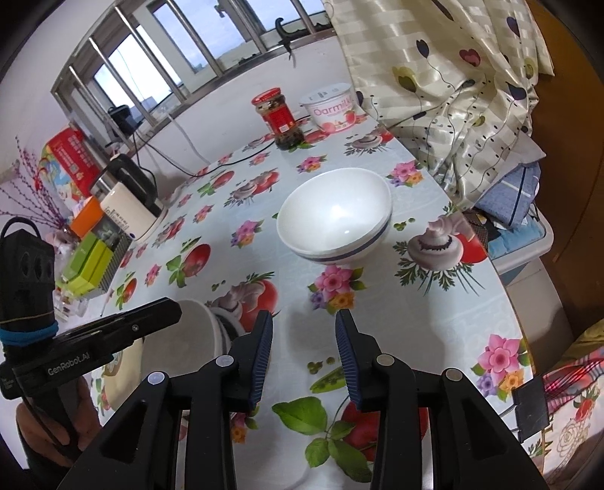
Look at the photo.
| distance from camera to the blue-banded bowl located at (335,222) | 25.8 centimeters |
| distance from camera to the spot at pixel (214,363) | 7.6 centimeters |
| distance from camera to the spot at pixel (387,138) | 33.5 centimeters |
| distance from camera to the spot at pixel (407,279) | 19.8 centimeters |
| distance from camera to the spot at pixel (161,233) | 51.6 centimeters |
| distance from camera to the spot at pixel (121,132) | 55.0 centimeters |
